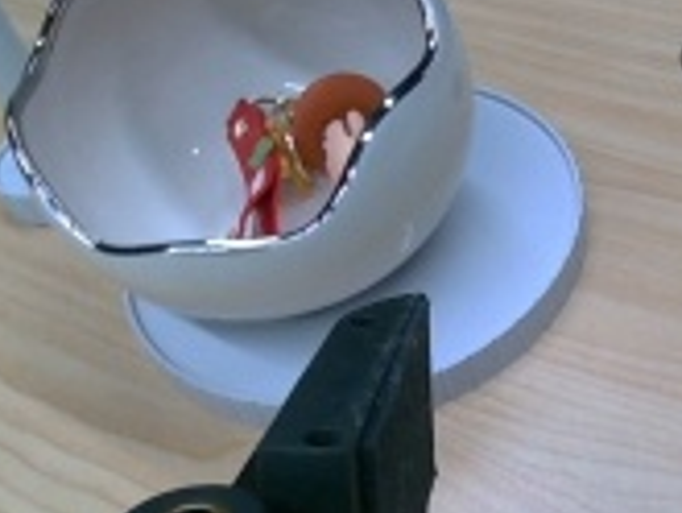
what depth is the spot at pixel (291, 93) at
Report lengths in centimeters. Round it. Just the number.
35

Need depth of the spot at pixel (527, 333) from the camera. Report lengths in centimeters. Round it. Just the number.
29

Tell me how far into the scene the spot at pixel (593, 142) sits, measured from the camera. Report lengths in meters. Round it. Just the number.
0.35

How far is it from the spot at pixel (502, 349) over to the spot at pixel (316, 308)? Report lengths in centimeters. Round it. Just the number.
6

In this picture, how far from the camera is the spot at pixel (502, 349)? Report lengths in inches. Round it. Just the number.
11

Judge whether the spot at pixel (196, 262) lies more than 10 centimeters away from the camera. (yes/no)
Yes.

